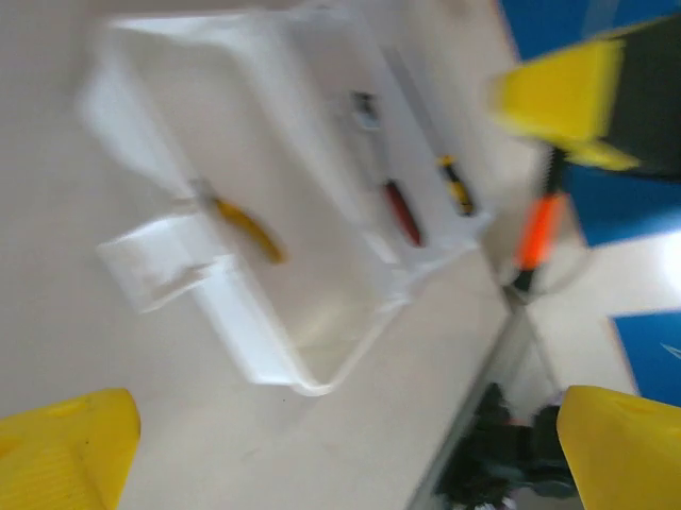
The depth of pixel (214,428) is 30 cm.
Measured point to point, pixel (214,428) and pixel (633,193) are 64 cm apart.
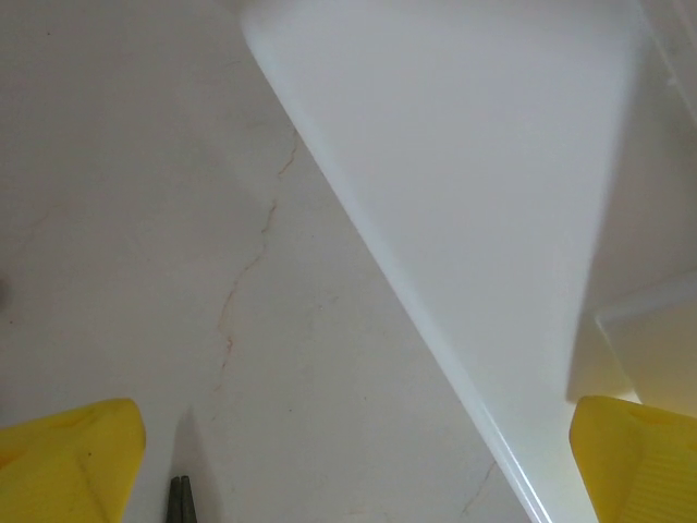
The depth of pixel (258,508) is 18 cm.
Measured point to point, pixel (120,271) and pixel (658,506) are 18 cm apart.
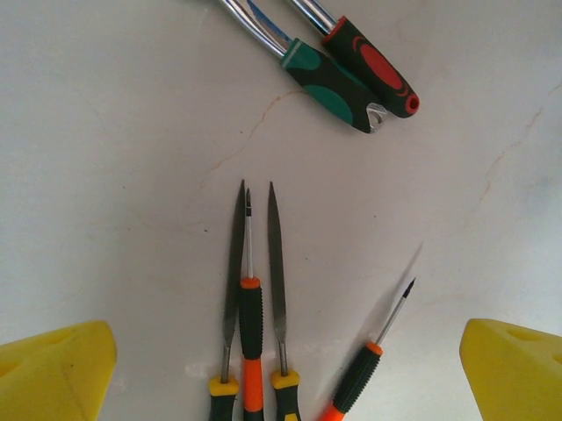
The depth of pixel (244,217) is 19 cm.
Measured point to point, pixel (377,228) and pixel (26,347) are 18 cm apart.
